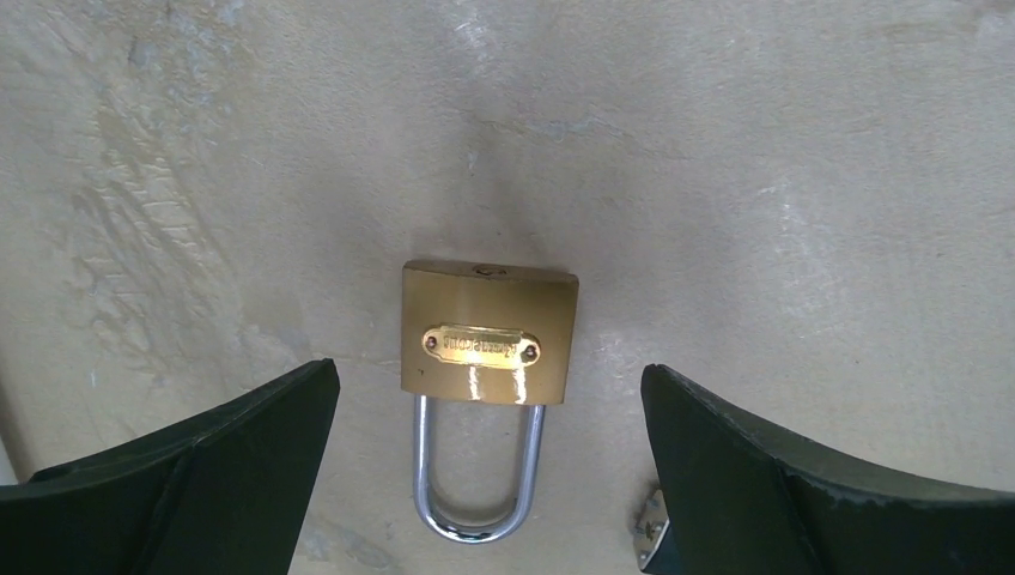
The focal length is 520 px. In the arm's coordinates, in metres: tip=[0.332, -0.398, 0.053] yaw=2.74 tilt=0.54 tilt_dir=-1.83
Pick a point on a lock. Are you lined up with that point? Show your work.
Lock: pixel (487, 314)
Where the gripper would land: (495, 348)
Gap right in the picture ≈ -0.002 m
Gap up in the picture ≈ 0.011 m
Picture right, in the arm's axes = (cos(yaw), sin(yaw)) = (cos(2.74), sin(2.74)) = (-0.920, 0.391)
Picture up, in the arm's axes = (-sin(yaw), cos(yaw)) = (-0.391, -0.920)
Move = gap right · picture right + gap up · picture up = -0.002 · (-0.920, 0.391) + 0.011 · (-0.391, -0.920) = (-0.002, -0.011) m
Target = tip + move = (0.332, -0.398) + (-0.002, -0.011) = (0.330, -0.409) m
Distance to move = √((-0.002)² + (-0.011)²) = 0.011 m
Lined up (within 0.02 m)? 0.011 < 0.02, so yes
